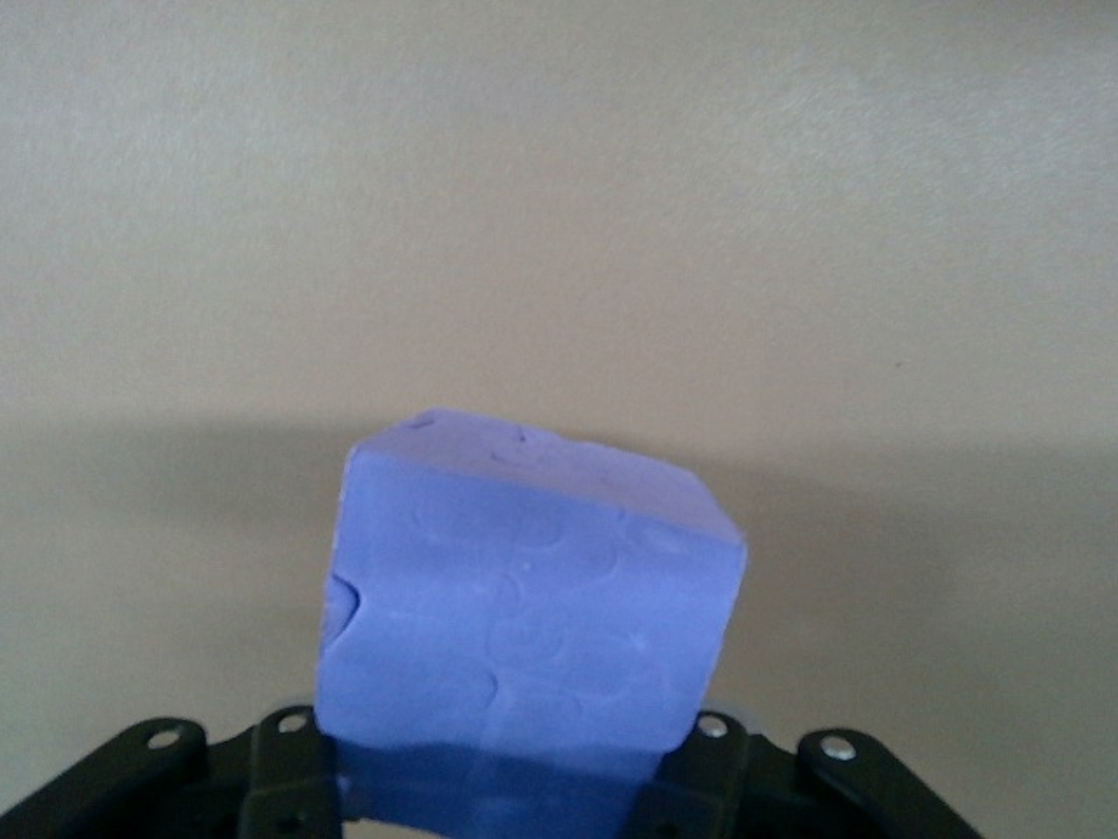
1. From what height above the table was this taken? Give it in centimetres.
19.3 cm
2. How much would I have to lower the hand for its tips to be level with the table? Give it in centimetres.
4.5 cm
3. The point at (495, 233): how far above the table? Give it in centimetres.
0.0 cm
